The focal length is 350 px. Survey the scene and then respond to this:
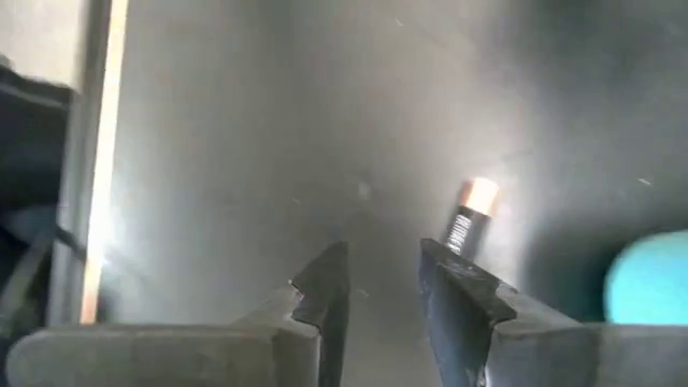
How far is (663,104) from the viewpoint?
184 mm

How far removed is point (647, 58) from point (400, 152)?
142 millimetres

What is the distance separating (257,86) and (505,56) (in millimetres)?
145

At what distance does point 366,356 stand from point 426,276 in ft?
0.39

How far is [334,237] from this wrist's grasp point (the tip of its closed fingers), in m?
0.09

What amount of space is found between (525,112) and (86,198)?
268mm

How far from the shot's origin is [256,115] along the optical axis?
20.8 cm

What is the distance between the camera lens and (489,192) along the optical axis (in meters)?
0.19

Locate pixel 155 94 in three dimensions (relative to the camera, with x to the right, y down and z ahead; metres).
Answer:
(-0.119, -0.064, 0.217)

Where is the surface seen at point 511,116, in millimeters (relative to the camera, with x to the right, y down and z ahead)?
(92, -44, 192)

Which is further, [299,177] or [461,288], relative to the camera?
[299,177]

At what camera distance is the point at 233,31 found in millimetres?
215

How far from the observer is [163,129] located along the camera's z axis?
21.4cm

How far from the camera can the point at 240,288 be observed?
0.655 ft

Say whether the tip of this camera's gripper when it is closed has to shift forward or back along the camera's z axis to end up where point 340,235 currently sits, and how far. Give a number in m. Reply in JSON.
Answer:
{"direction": "forward", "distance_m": 0.087}

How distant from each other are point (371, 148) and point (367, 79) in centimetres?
4.2

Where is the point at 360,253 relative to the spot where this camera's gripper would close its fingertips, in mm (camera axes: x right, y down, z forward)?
(-2, 14, 85)

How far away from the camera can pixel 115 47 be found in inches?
8.78

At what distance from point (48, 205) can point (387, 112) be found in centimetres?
22.1

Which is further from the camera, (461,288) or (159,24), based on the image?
(159,24)

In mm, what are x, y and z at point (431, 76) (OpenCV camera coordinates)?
(50, -68, 199)

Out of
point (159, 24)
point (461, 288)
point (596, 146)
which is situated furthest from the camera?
point (159, 24)

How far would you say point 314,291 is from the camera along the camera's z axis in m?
0.07

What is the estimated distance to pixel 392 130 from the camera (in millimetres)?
198

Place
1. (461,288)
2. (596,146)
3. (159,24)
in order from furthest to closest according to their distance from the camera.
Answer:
(159,24)
(596,146)
(461,288)

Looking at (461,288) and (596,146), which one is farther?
(596,146)

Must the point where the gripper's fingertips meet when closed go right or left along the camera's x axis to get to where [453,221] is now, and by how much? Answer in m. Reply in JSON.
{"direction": "right", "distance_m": 0.048}
